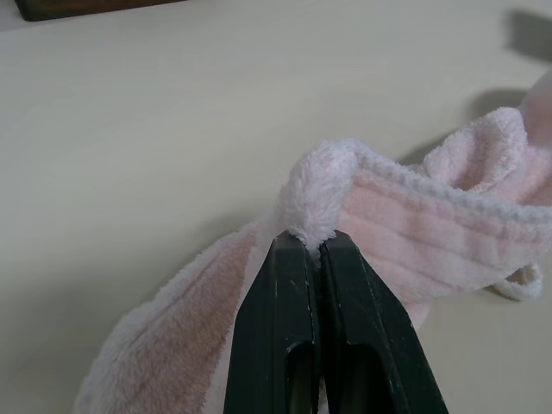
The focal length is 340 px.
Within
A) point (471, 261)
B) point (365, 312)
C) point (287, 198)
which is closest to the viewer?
point (365, 312)

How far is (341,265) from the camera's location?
0.239 ft

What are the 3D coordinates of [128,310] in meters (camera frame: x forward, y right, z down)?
(0.127, -0.056, 0.039)

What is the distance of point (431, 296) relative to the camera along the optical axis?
12.5cm

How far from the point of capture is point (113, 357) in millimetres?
112

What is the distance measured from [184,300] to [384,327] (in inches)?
3.13

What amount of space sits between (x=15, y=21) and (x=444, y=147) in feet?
1.316

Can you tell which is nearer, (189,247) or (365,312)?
(365,312)

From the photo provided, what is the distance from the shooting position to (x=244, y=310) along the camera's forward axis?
0.066 m

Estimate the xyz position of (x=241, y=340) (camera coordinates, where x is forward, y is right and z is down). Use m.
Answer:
(0.060, -0.006, 0.024)

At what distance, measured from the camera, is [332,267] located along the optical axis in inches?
2.86

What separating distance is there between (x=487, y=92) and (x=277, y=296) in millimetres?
287

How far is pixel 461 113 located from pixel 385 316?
9.20 inches

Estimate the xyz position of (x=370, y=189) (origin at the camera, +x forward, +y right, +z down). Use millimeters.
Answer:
(107, 30, -6)

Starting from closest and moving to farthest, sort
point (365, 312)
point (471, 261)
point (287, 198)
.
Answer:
1. point (365, 312)
2. point (287, 198)
3. point (471, 261)

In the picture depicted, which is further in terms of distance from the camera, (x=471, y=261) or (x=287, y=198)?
(x=471, y=261)

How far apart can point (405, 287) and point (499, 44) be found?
340 mm

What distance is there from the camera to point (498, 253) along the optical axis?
120 mm

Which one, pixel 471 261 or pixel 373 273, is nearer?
pixel 373 273

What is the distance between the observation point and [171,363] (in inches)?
4.42

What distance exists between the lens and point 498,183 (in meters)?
0.151

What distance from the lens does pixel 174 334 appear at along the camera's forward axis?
11.6cm

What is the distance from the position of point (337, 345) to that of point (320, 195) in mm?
38
